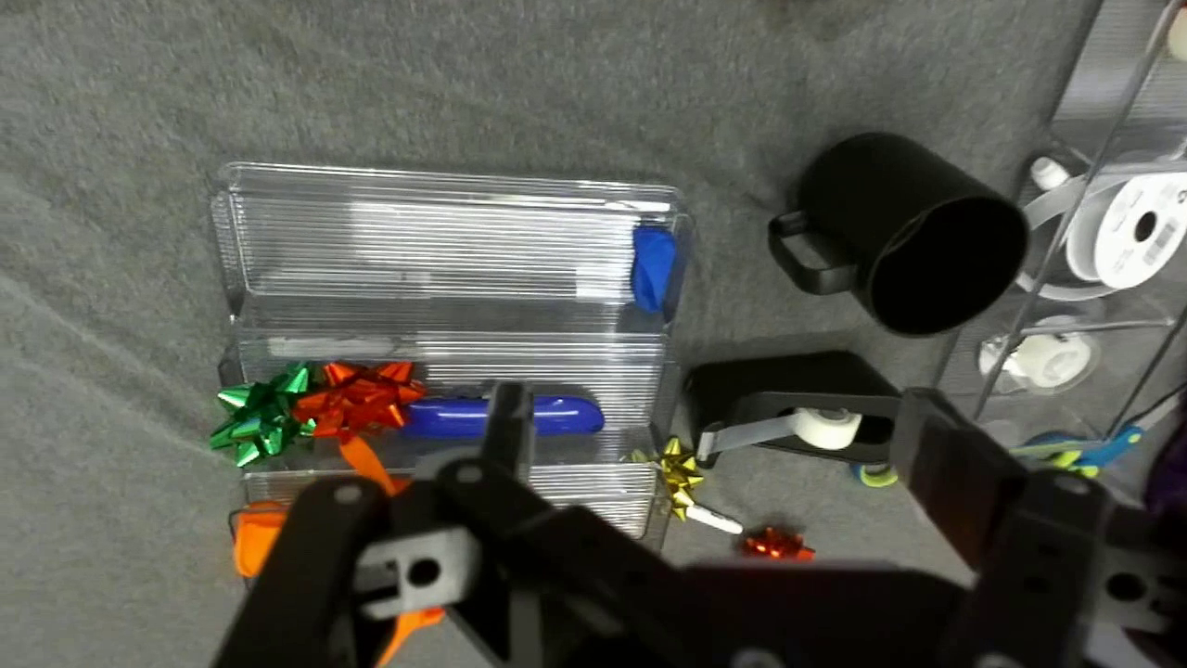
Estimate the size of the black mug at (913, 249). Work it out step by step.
Physical size ≈ 12.5 cm
Edges: (801, 179), (995, 300)
Apparent size = √((995 - 801)² + (300 - 179)²) = 229 px
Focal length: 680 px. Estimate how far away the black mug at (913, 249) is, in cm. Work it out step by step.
Distance = focal length × physical size / apparent size = 680 × 12.5 / 229 = 37.1 cm
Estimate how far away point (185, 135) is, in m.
0.346
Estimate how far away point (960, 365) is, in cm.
52.9
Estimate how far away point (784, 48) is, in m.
0.368
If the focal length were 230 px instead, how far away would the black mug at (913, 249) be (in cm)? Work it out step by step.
Distance = focal length × physical size / apparent size = 230 × 12.5 / 229 = 12.6 cm
